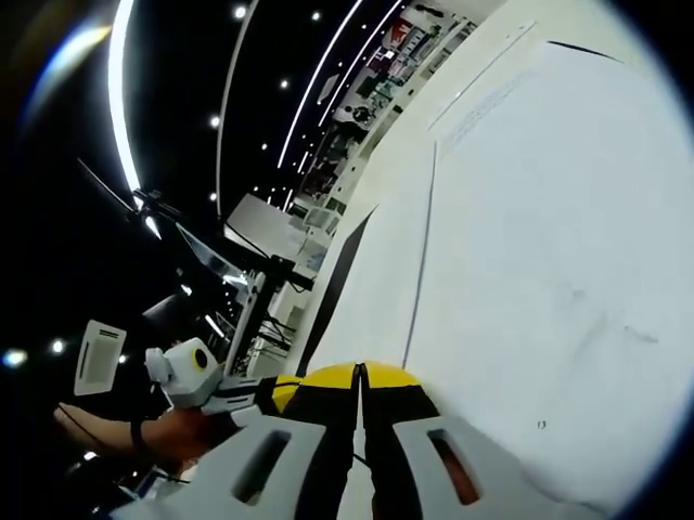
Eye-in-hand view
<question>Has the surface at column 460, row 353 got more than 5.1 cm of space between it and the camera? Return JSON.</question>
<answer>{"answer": true}</answer>
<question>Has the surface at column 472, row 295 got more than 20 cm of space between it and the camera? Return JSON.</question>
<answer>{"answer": false}</answer>
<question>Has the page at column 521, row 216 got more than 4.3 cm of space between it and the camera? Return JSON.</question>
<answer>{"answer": true}</answer>
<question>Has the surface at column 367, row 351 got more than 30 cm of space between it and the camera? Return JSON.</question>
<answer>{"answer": false}</answer>
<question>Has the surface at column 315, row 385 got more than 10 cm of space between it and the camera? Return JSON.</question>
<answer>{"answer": false}</answer>
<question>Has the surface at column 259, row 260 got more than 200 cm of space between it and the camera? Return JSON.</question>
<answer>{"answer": false}</answer>
